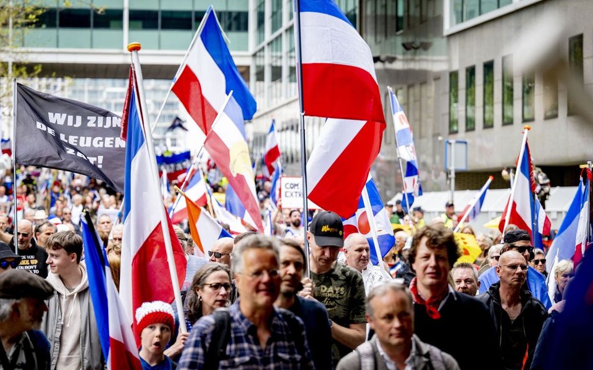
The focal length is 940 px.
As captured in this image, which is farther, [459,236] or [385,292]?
[459,236]

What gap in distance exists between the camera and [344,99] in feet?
25.8

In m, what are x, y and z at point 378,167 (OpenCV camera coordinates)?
(3.48, -0.76, 39.49)

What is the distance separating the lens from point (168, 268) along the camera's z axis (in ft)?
21.1

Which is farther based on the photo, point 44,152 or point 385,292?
point 44,152

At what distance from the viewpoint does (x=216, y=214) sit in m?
13.1

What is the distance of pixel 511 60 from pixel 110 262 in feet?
19.6

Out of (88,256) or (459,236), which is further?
(459,236)

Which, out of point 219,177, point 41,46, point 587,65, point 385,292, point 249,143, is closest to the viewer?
point 385,292

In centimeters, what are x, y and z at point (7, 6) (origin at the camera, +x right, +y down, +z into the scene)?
(-828, -511, 2673)

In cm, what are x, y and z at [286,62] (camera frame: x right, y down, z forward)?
(-55, -706, 5400)

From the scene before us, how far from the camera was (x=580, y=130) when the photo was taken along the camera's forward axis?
5.97ft

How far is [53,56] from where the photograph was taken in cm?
5184

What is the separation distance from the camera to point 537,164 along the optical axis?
1098 inches

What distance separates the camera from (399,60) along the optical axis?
3792 centimetres

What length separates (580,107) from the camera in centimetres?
169

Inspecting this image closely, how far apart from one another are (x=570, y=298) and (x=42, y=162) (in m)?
7.58

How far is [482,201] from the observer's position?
17.5 metres

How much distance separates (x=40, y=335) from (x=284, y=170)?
163 ft

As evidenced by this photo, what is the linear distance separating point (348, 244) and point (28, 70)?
49889 mm

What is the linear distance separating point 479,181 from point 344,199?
26.4 meters

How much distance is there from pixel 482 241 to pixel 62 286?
8.62m

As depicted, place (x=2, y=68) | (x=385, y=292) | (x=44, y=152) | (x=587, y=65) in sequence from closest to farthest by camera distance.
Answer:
1. (x=385, y=292)
2. (x=44, y=152)
3. (x=587, y=65)
4. (x=2, y=68)
